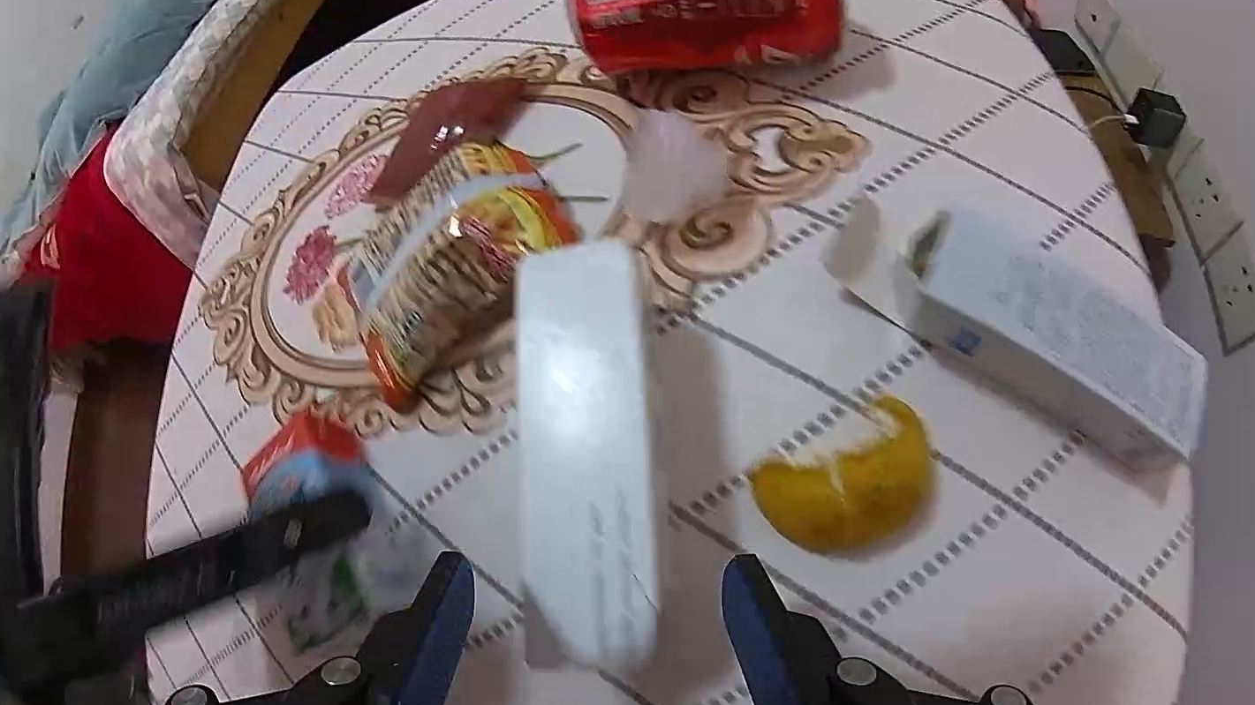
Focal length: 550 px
Given the noodle packet at (451, 259) and the brown sachet at (447, 131), the farther one from the lens is the brown sachet.
For the flat white box at (588, 445), the width is 3.8 centimeters.
Measured in 3D, the distance from the red can at (707, 8) to the noodle packet at (451, 259) is 13.8 centimeters.
Out of the red can at (707, 8) and the opened white carton at (1052, 348), the one further from the camera is the red can.
From the viewpoint of this photo, the flat white box at (588, 445) is 14.7 centimeters away.
